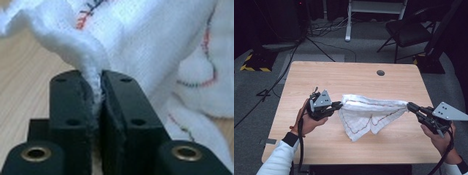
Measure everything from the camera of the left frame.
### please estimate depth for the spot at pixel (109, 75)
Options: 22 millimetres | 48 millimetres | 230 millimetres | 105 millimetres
105 millimetres

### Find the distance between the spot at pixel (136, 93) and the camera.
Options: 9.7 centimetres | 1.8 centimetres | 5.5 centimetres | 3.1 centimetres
9.7 centimetres

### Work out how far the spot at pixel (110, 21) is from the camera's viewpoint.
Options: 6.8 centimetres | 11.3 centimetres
11.3 centimetres

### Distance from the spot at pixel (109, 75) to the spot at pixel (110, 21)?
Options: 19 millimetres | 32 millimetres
19 millimetres

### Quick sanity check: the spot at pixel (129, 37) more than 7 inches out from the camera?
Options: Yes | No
No

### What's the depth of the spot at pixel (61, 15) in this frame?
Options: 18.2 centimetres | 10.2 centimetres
10.2 centimetres

